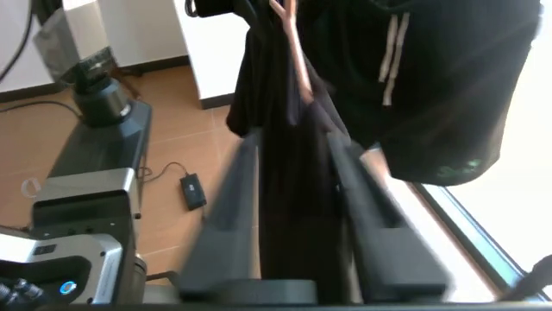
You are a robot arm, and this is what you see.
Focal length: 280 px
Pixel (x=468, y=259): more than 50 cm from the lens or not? yes
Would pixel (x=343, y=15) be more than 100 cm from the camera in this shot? no
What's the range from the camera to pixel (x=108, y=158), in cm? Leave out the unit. 49
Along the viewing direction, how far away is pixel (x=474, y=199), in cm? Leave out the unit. 125
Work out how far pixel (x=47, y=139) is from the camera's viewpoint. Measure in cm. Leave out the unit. 195
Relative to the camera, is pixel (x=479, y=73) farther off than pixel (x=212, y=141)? no
